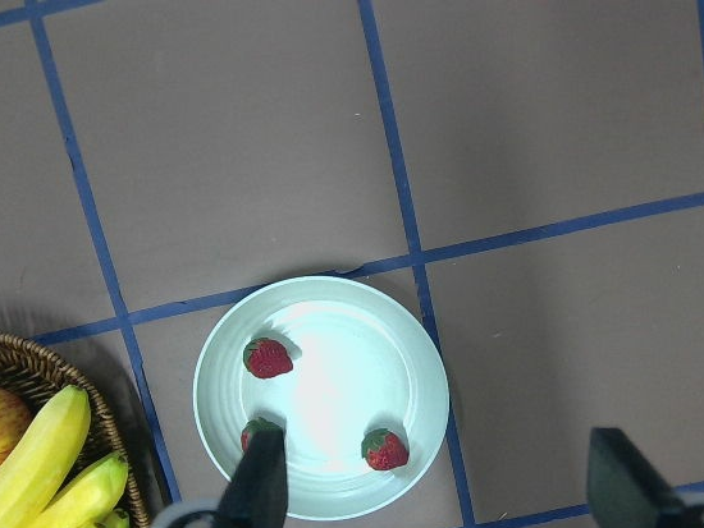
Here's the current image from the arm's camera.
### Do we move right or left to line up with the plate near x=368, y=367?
Left.

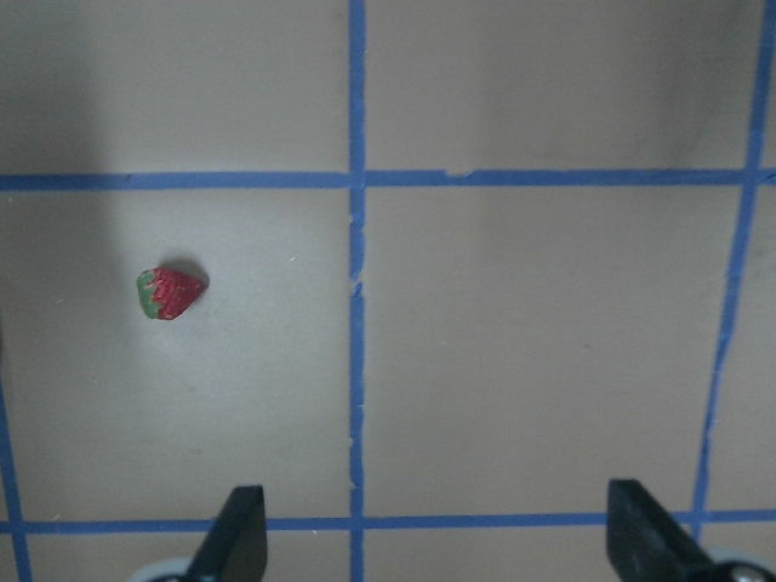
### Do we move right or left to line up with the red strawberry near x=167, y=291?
Left.

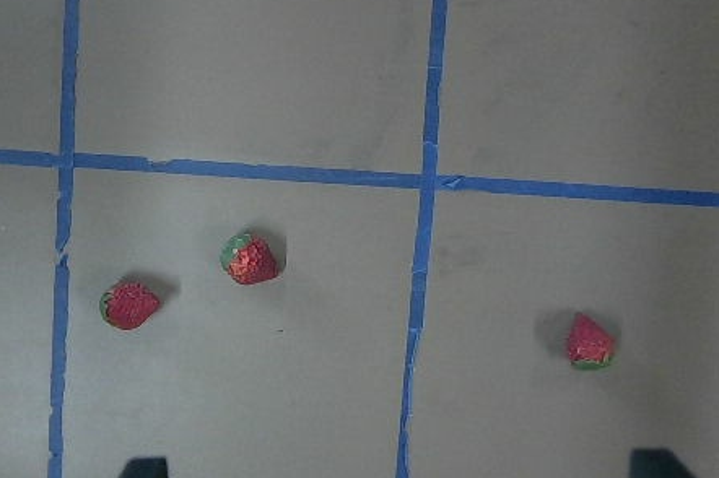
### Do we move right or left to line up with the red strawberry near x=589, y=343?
Right.

